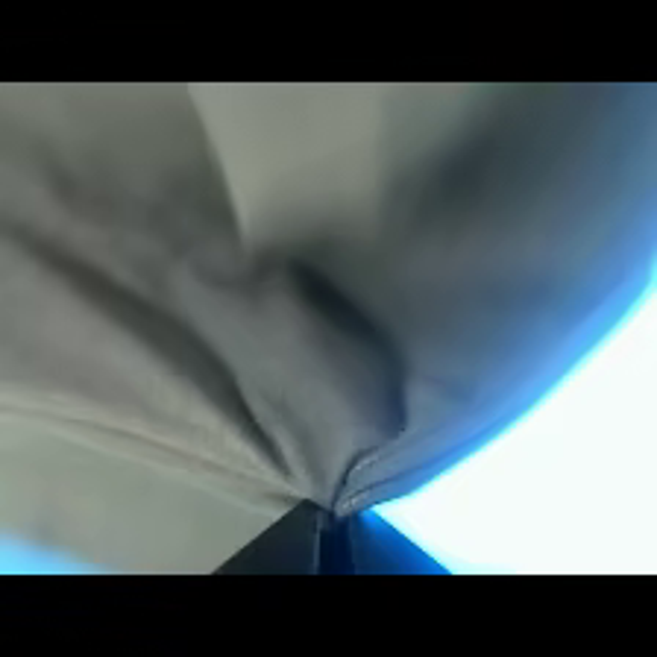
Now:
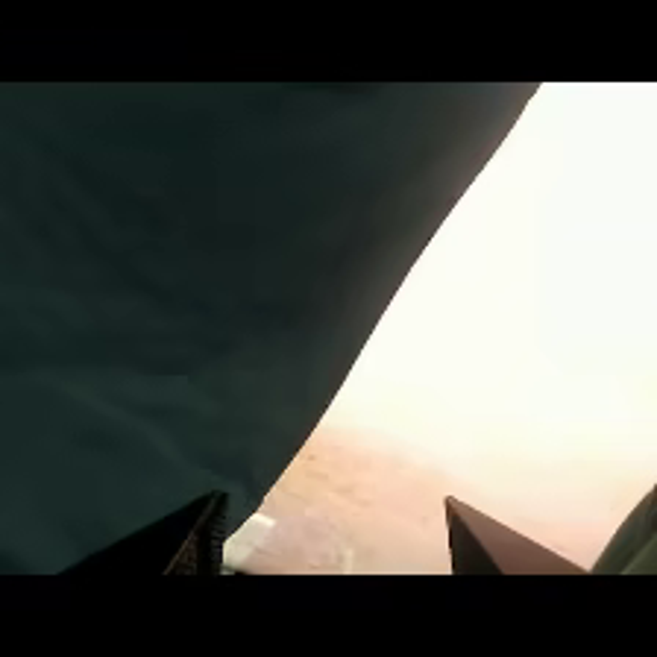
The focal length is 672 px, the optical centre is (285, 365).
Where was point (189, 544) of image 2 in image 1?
on the gripper
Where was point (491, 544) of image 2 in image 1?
on the gripper
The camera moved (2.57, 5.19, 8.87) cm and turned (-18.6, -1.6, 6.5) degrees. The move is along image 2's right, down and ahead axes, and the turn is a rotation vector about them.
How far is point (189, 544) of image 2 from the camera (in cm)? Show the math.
Same point in image 1: it moves with the camera, so can't triangulate
Estimated depth ~ 13.4 cm
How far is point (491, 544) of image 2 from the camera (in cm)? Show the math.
Same point in image 1: it moves with the camera, so can't triangulate
Estimated depth ~ 13.0 cm
